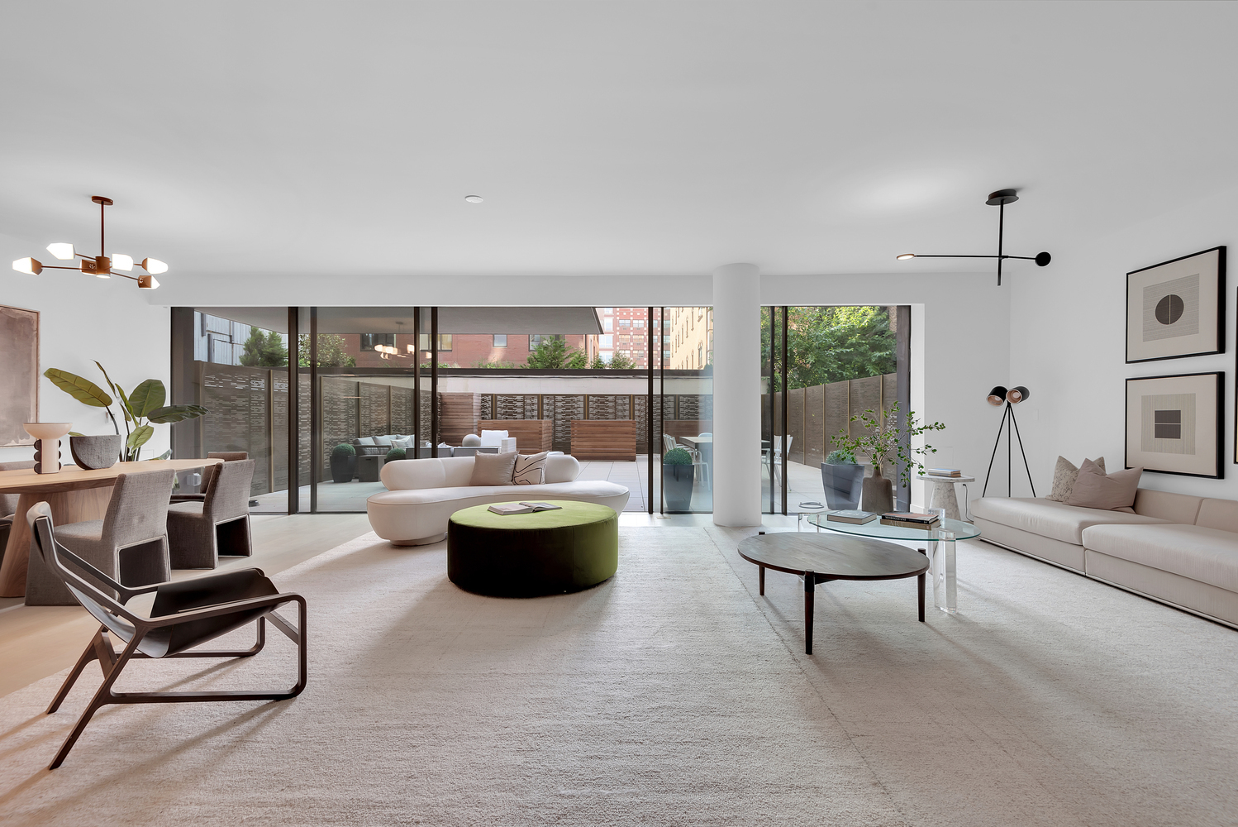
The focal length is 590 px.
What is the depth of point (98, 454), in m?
4.219
